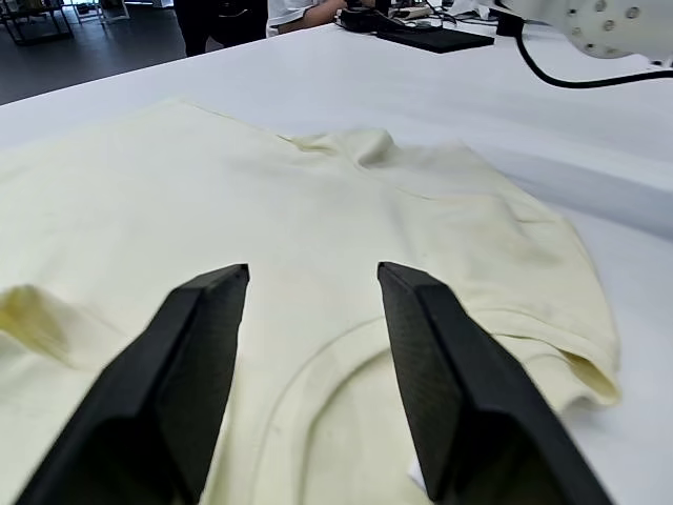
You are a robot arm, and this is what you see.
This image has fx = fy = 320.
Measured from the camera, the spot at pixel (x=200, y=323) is 7cm away.
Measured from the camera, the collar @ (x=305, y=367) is 15cm away.
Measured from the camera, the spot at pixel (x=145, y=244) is 22cm away.
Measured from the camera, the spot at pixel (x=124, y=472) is 5cm away.
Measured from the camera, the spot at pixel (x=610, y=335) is 16cm away.
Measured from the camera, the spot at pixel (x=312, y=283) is 18cm away.
